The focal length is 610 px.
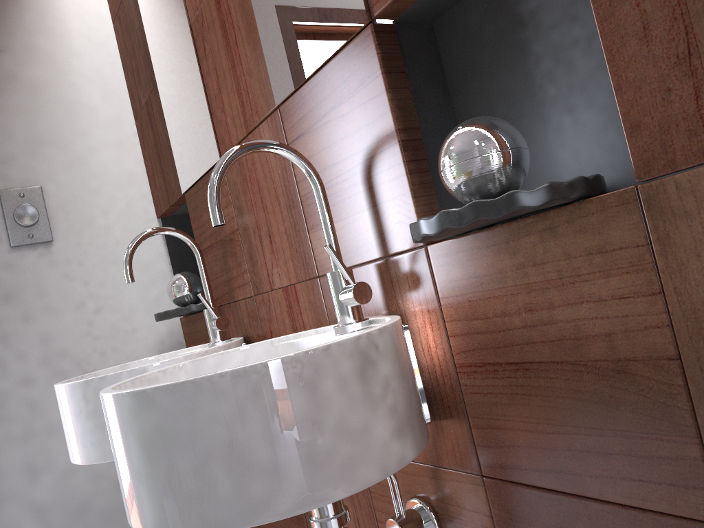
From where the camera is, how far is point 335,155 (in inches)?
38.4

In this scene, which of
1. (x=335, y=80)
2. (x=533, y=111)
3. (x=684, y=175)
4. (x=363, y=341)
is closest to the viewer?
(x=684, y=175)

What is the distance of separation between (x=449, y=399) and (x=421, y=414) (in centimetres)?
7

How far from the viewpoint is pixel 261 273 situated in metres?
1.31

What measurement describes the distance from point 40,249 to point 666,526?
1.67 metres

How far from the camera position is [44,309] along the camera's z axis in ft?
5.62

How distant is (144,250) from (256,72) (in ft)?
3.00

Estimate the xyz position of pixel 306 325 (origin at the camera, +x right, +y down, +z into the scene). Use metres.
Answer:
(-0.09, 0.12, 1.17)

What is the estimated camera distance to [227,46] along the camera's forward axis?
1.24 meters

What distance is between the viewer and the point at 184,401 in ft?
2.14

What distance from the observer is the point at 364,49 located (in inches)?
34.0

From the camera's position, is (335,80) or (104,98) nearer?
(335,80)

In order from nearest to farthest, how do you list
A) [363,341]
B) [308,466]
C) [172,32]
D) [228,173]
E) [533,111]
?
[308,466]
[363,341]
[533,111]
[228,173]
[172,32]

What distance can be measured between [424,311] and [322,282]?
0.28 m

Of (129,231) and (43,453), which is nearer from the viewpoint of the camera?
(43,453)

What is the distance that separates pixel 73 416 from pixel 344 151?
30.5 inches

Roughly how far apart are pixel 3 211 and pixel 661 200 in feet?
5.55

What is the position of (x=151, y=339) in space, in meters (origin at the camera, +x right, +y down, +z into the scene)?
(-0.61, 0.23, 1.85)

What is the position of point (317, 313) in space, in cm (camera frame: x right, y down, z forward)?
(-6, 9, 112)

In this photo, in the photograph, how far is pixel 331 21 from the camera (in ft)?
2.99

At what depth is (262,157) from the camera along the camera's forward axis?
3.94 feet

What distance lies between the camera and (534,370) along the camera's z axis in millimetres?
704

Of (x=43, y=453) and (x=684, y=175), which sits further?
(x=43, y=453)
